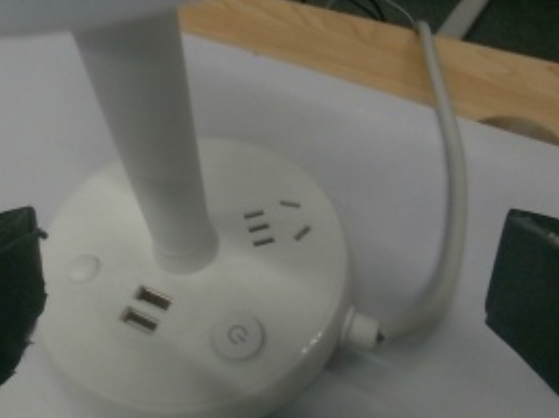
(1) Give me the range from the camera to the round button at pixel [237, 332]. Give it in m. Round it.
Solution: Looks like 0.15 m.
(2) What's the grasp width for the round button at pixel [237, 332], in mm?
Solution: Around 16 mm, I'd say.
